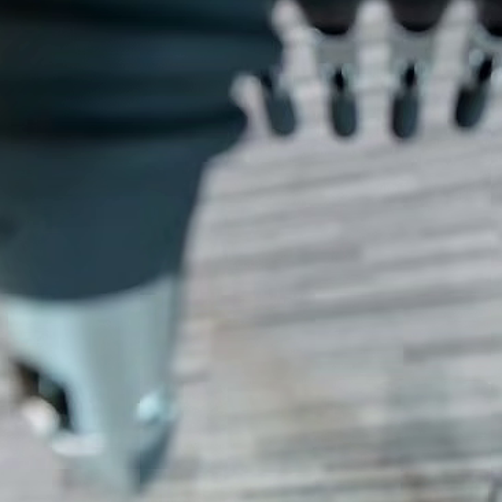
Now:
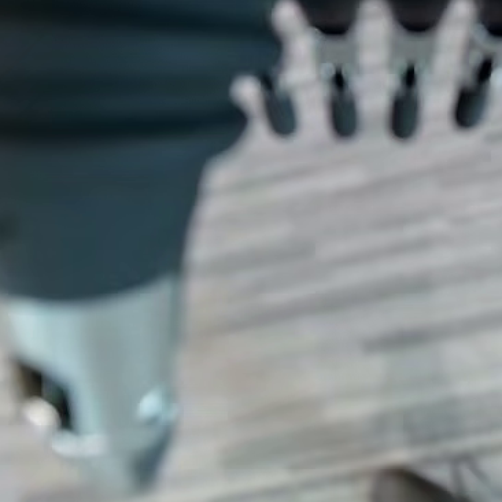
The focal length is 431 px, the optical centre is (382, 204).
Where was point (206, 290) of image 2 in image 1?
[252, 283]
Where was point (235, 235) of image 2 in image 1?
[284, 232]
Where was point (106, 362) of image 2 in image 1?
moved
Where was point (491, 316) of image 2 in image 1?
out of view
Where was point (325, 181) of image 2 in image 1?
[375, 187]
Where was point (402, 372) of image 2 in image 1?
[442, 383]
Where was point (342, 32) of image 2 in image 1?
on the gripper
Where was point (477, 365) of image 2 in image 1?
out of view
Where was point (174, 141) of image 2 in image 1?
on the gripper
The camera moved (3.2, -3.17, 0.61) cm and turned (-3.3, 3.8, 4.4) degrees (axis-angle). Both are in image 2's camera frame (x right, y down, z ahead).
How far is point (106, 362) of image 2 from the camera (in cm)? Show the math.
In image 1: it moved, so can't triangulate
Depth by eye ~ 13.0 cm
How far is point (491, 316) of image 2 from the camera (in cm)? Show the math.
In image 1: out of view, so can't triangulate
Depth by eye ~ 65.1 cm
